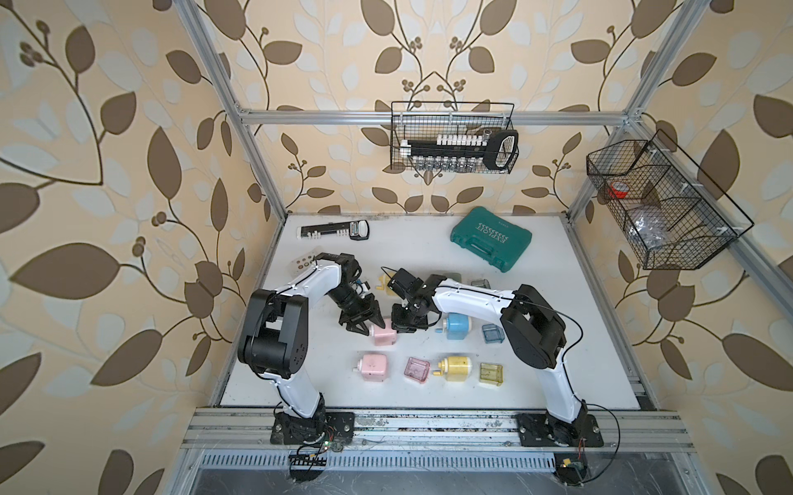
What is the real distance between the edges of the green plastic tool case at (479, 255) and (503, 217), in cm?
18.0
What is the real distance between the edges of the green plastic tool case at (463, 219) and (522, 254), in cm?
25.0
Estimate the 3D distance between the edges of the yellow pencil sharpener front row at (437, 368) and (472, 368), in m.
0.088
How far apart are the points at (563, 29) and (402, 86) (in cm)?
43.4
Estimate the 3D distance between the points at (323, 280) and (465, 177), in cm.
72.4
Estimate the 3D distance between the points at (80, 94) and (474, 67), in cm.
83.5
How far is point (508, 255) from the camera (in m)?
1.041
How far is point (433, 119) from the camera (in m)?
0.922
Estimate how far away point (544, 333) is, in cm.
53.8
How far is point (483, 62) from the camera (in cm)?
82.5
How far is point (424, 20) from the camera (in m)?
0.755
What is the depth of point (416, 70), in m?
0.845
